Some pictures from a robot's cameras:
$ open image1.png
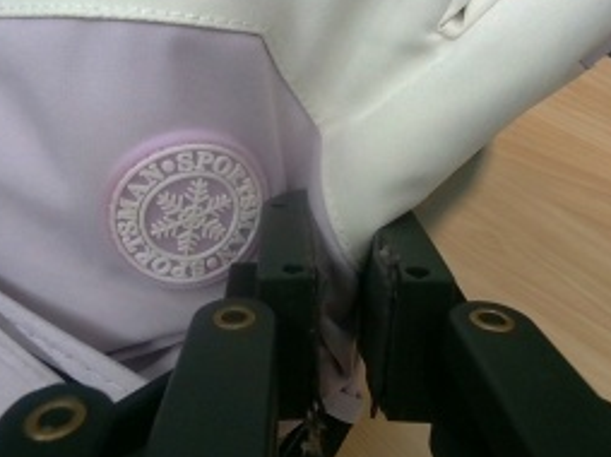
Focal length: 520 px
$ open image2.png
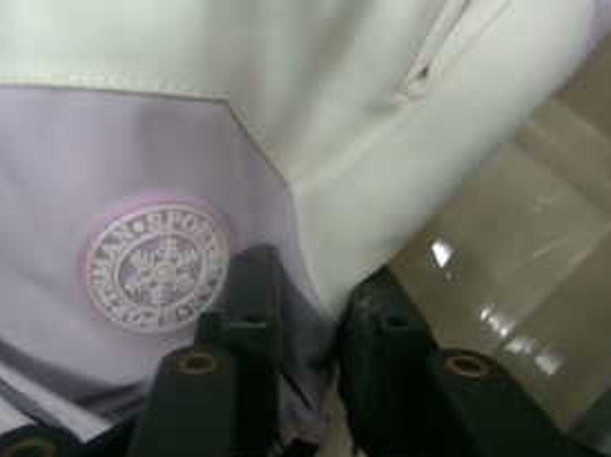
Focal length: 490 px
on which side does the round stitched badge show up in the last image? left
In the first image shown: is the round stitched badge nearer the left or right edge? left
